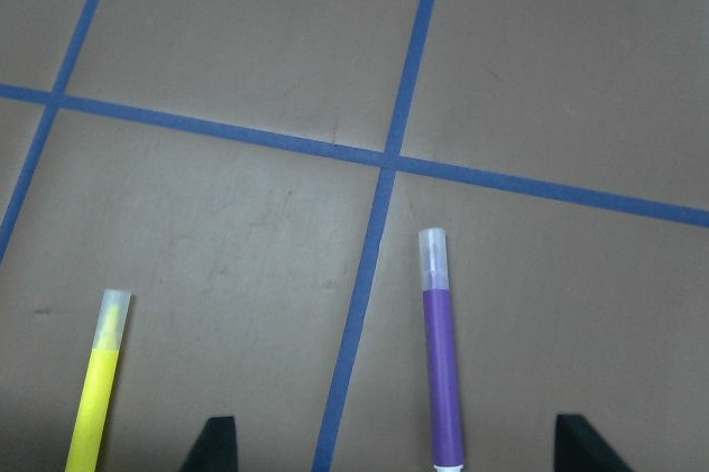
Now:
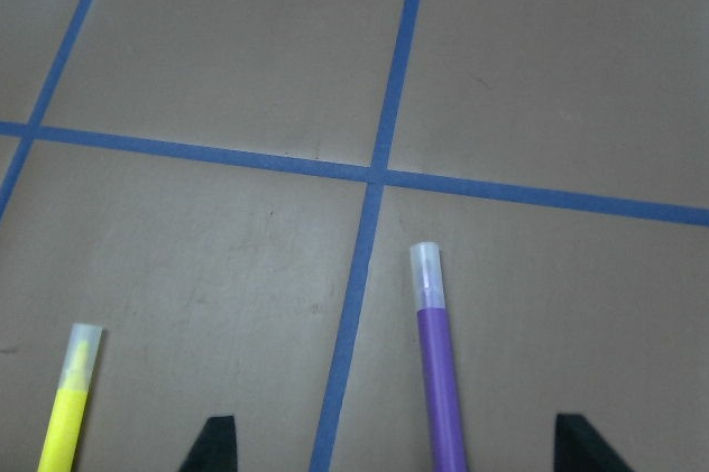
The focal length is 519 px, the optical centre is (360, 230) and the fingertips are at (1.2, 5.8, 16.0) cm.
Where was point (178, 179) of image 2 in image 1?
[201, 155]
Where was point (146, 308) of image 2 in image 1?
[172, 277]
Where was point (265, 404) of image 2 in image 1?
[282, 368]
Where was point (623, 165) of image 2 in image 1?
[619, 163]
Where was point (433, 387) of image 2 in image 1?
[435, 361]
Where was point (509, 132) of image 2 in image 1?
[517, 125]
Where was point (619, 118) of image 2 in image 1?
[620, 117]
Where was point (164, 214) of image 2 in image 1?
[187, 188]
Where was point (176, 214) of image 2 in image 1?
[199, 189]
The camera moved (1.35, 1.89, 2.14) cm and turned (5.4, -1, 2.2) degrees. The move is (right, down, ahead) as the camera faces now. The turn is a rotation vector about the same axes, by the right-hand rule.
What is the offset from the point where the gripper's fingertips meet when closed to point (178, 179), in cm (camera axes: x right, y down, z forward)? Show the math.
Match in image 1: (201, 155)
Lens distortion: small
Without the rotation = (201, 155) rotated by (-5.4, 1, -2.2) degrees = (210, 211)
Shift in x = 210 − 178 = 32 px
Pixels from centre = 210 − 360 = -150 px
Depth = (focal length × move right − pixels from centre × move ahead) ÷ shift = (519 × 1.35 − (-150) × 2.14) ÷ 32 = (700.65 − (-321)) ÷ 32 = 1021.65 ÷ 32 = 31.9 cm
Right of the camera = (x − centre x) × depth ÷ focal length = (178 − 360) × 31.9 ÷ 519 = -11.2 cm
Down from the camera = (y − centre y) × depth ÷ focal length = (179 − 230) × 31.9 ÷ 519 = -3.1 cm
From the fingertips = (right, down, depth) − fingertips = (-11.2, -3.1, 31.9) − (1.2, 5.8, 16.0) = (-12.4, -8.9, 15.9) cm
Is that point where the fingertips would close? no
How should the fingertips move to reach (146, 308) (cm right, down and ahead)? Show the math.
Match in image 1: (172, 277)
Lens distortion: small
Without the rotation = (172, 277) rotated by (-5.4, 1, -2.2) degrees = (183, 334)
Shift in x = 183 − 146 = 37 px
Pixels from centre = 183 − 360 = -177 px
Depth = (focal length × move right − pixels from centre × move ahead) ÷ shift = (519 × 1.35 − (-177) × 2.14) ÷ 37 = (700.65 − (-378.78)) ÷ 37 = 1079.43 ÷ 37 = 29.2 cm
Right of the camera = (x − centre x) × depth ÷ focal length = (146 − 360) × 29.2 ÷ 519 = -12.0 cm
Down from the camera = (y − centre y) × depth ÷ focal length = (308 − 230) × 29.2 ÷ 519 = 4.4 cm
From the fingertips = (right, down, depth) − fingertips = (-12.0, 4.4, 29.2) − (1.2, 5.8, 16.0) = (-13.2, -1.4, 13.2) cm
Is that point where the fingertips would close? no
